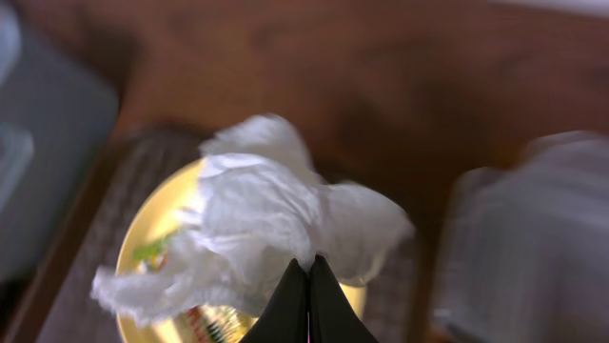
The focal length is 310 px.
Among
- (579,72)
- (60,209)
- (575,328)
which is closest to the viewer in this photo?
(575,328)

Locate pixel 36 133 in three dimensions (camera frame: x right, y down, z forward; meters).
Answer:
(-0.195, -0.027, 0.225)

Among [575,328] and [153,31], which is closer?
[575,328]

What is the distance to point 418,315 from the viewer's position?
9.22 inches

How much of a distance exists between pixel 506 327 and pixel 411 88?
20.9 cm

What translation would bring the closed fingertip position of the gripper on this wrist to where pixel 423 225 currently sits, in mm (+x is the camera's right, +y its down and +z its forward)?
(102, 11, 161)

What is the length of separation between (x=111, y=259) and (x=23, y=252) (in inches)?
2.42

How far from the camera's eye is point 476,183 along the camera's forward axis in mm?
263

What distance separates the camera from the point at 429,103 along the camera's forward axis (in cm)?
28.8

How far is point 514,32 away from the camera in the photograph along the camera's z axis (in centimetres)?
30.6

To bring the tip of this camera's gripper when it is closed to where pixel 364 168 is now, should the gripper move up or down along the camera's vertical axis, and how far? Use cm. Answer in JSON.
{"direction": "up", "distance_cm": 3.7}

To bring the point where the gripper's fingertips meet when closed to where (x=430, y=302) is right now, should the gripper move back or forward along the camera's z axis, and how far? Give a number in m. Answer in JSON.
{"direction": "forward", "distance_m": 0.140}

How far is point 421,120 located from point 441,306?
6.19 inches

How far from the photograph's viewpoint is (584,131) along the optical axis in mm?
278

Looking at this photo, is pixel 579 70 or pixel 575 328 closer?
pixel 575 328

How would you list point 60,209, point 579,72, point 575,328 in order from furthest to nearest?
point 579,72, point 60,209, point 575,328

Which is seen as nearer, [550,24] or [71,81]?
[71,81]

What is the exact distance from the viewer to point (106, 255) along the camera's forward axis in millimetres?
253

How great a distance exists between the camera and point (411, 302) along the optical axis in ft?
0.784

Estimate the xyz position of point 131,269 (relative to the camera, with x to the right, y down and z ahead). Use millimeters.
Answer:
(-131, 76, 237)

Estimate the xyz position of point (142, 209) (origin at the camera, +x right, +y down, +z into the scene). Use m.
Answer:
(-0.127, 0.031, 0.244)

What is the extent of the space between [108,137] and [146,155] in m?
0.040

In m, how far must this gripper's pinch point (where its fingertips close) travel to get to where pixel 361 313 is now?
0.167

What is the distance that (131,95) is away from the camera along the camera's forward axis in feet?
0.964

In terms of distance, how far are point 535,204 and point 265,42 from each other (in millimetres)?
279

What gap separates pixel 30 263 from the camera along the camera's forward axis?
0.244 m

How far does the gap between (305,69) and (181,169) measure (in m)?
0.149
